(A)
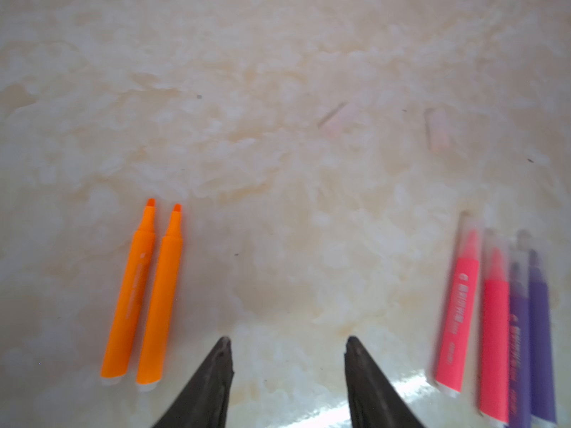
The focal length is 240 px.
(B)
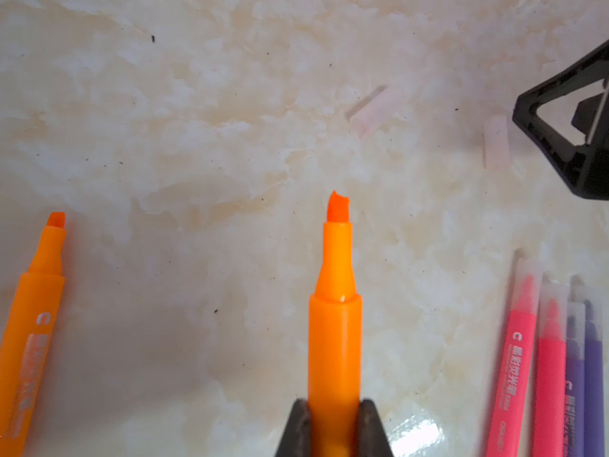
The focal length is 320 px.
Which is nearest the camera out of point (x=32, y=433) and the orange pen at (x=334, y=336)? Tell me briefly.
It looks like the orange pen at (x=334, y=336) is nearer.
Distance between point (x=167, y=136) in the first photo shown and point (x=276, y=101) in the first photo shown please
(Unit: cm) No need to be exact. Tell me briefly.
My estimate is 10 centimetres.
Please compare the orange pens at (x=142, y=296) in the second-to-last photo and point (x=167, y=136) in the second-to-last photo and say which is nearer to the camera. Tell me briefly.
Closer: the orange pens at (x=142, y=296) in the second-to-last photo
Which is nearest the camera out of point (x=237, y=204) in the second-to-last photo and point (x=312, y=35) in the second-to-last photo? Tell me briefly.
The closer one is point (x=237, y=204) in the second-to-last photo.
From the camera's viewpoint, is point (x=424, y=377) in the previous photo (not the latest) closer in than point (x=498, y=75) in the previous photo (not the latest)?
yes
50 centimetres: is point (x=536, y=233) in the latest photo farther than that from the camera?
no
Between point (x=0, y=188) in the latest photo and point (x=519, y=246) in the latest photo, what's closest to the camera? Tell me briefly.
That would be point (x=0, y=188) in the latest photo.
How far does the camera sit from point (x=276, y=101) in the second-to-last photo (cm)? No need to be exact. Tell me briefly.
It's about 23 centimetres away.
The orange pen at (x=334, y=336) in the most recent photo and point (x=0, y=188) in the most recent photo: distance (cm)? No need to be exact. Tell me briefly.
~17 centimetres
